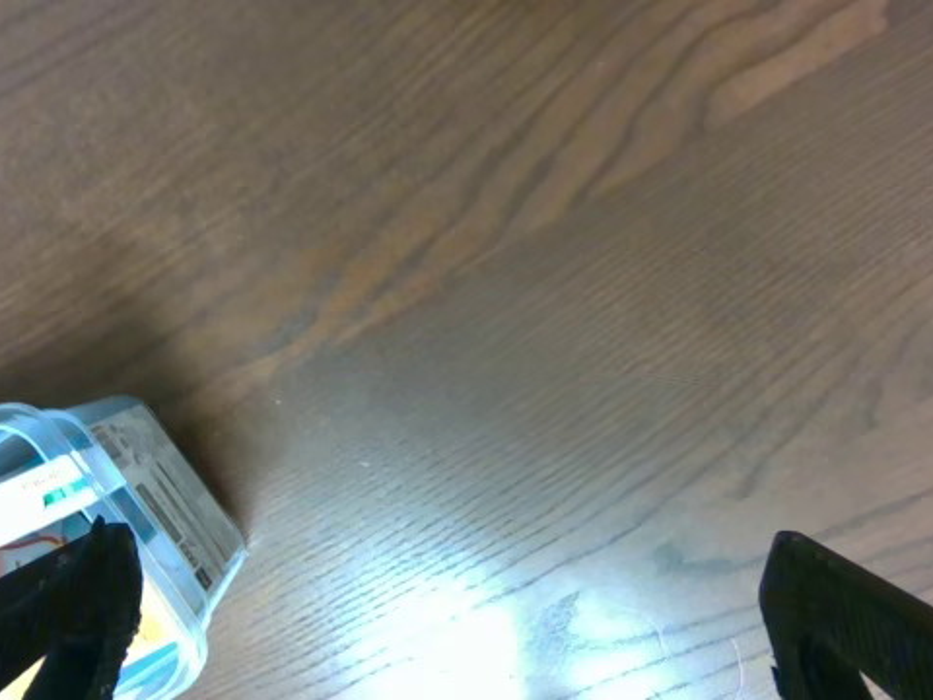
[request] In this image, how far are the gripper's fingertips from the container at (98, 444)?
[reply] Measured from the fingertips, the container is 229 millimetres away.
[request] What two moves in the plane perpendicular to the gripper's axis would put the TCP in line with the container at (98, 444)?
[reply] To line the gripper up with the container at (98, 444) in its own frame, it should move 151 millimetres to the left and 78 millimetres down.
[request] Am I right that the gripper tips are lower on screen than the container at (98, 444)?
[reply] Yes.
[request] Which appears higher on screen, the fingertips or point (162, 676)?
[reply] In the photo, the fingertips appear higher than point (162, 676).
